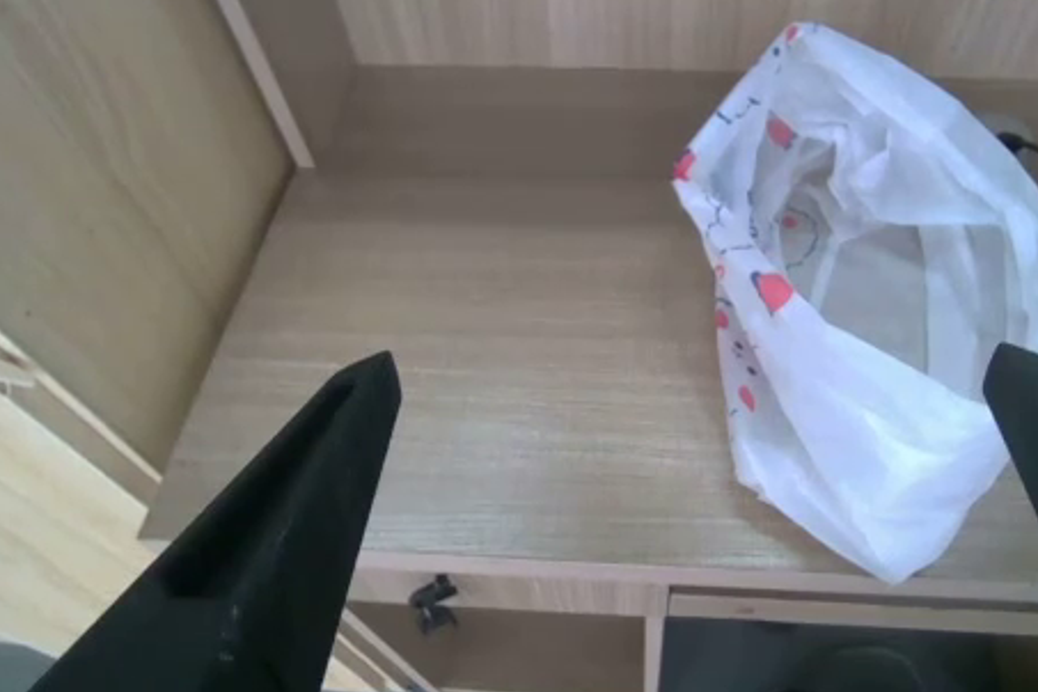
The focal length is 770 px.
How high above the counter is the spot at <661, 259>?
About 0.0 cm.
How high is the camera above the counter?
About 40.5 cm.
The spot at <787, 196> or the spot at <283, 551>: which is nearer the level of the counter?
The spot at <787, 196>.
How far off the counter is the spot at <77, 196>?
About 12.3 cm.
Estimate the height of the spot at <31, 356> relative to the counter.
About 9.1 cm.
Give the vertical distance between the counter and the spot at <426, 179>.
About 0.0 cm.
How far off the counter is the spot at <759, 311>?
About 9.0 cm.
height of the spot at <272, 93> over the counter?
About 6.9 cm.
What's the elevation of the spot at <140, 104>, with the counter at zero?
About 12.7 cm.
